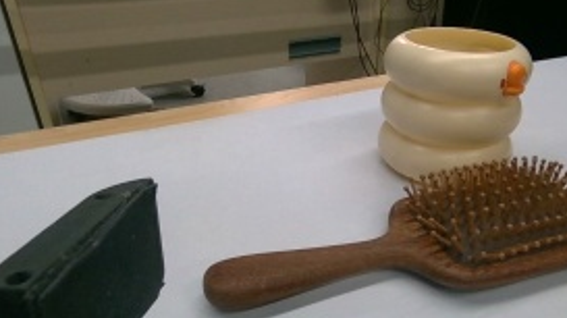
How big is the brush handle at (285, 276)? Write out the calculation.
Real span: about 10.1 cm
Edge pixels: (204, 288), (397, 262)
Span in the image = sqrt((397 - 204)^2 + (288 - 262)^2) = 195 px
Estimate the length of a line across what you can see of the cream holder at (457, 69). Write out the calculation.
Real span: about 9.4 cm
Edge pixels: (383, 98), (520, 109)
Span in the image = sqrt((520 - 383)^2 + (109 - 98)^2) = 137 px
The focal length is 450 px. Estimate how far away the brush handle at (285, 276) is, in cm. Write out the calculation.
Distance = focal length * real span / span in the image = 450 * 10.1 / 195 = 23.3 cm
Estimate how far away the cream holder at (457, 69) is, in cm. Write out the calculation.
Distance = focal length * real span / span in the image = 450 * 9.4 / 137 = 30.9 cm
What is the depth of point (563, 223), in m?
0.257
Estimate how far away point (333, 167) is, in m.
0.353
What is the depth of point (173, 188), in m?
0.321
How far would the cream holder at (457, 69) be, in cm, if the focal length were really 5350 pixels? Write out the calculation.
Distance = focal length * real span / span in the image = 5350 * 9.4 / 137 = 367.1 cm
